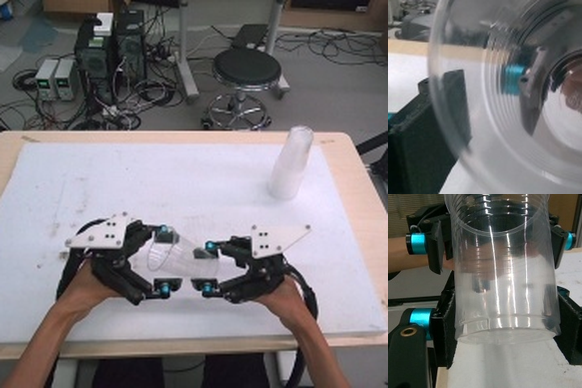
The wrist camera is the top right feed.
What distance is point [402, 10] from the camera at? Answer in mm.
2966
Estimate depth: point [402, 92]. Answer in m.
0.44
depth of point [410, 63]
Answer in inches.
21
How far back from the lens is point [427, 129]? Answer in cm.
8
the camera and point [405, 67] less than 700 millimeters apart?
yes
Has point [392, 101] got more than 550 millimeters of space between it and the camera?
no
